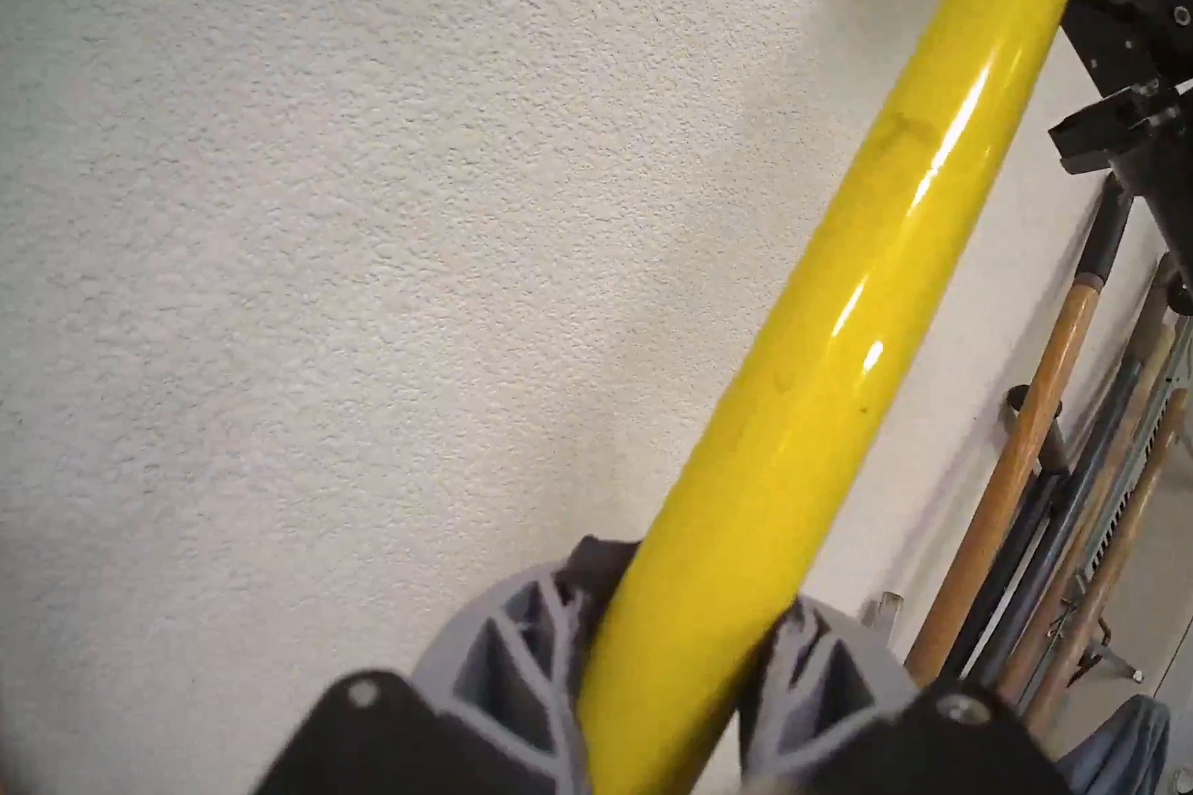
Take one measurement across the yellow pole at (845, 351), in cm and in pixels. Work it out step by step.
True size ≈ 2.5 cm
Edge pixels: (771, 312), (900, 380)
Apparent size = √((900 − 771)² + (380 − 312)²) = 146 px
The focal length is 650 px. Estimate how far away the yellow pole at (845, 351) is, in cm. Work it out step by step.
Distance from the camera = focal length × true size / apparent size = 650 × 2.5 / 146 = 11.1 cm
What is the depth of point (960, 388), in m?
0.654
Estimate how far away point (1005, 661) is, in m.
0.776
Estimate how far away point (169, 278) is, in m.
0.227
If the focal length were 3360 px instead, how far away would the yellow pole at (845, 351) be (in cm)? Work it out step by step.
Distance from the camera = focal length × true size / apparent size = 3360 × 2.5 / 146 = 57.5 cm
